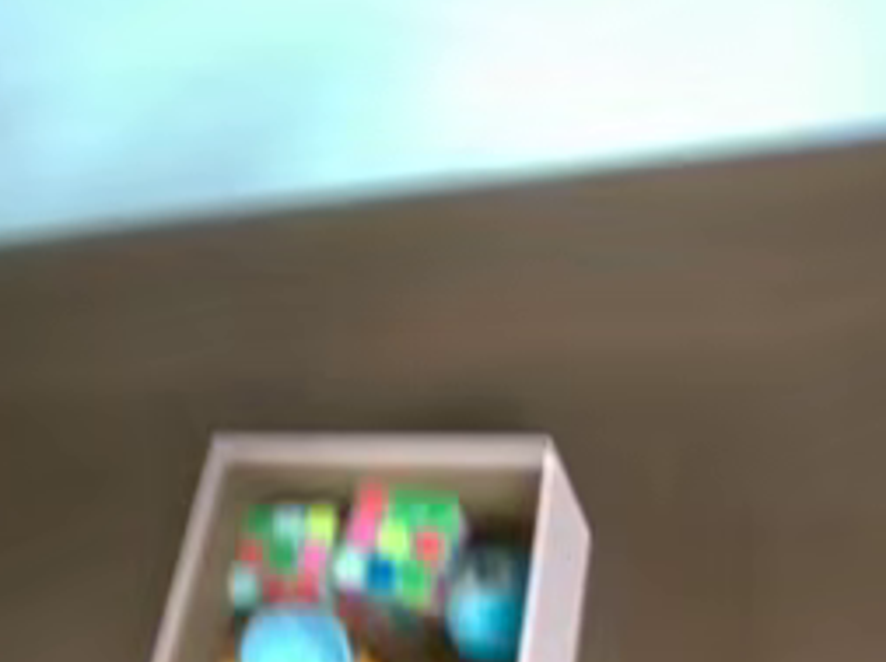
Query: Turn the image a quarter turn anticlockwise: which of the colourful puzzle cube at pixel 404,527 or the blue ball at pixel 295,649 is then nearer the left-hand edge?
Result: the colourful puzzle cube
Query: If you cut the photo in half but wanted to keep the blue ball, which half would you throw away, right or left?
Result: right
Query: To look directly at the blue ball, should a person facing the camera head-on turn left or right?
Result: right
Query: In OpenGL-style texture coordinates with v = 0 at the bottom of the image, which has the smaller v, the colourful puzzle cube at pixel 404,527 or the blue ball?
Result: the blue ball
